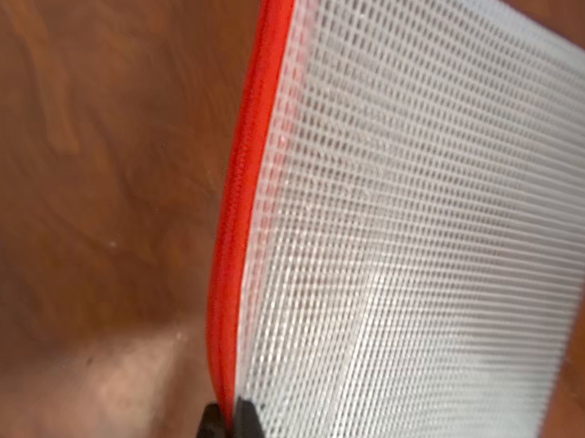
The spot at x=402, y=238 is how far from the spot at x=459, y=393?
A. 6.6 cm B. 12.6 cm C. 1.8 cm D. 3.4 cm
A
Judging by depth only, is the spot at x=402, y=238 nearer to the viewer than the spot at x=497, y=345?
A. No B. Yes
B
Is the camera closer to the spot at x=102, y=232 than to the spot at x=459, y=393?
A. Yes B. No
A
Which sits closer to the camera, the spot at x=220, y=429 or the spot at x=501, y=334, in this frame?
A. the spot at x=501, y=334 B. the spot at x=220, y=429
B
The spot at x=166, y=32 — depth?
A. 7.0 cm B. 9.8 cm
B
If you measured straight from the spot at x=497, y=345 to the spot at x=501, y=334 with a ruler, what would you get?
0.4 cm
